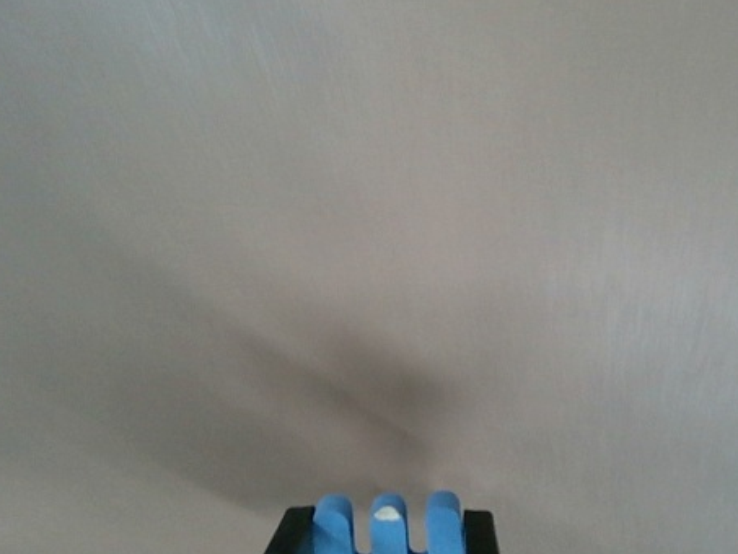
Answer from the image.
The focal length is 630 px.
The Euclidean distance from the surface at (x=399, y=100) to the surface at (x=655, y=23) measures 0.065 m.
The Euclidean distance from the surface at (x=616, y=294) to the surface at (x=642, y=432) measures 0.041 m.
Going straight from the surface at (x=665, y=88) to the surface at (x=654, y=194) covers 0.026 m.
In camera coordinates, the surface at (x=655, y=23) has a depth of 0.153 m.
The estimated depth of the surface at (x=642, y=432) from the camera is 0.167 m.
